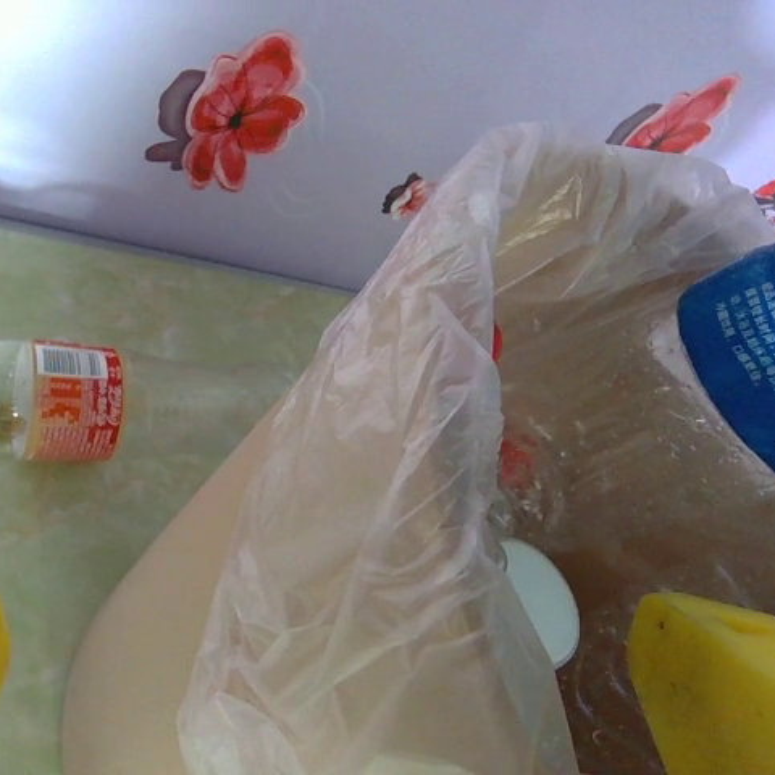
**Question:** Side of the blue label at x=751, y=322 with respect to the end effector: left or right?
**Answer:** right

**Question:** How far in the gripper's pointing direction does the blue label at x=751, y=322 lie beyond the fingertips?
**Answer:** 0.071 m

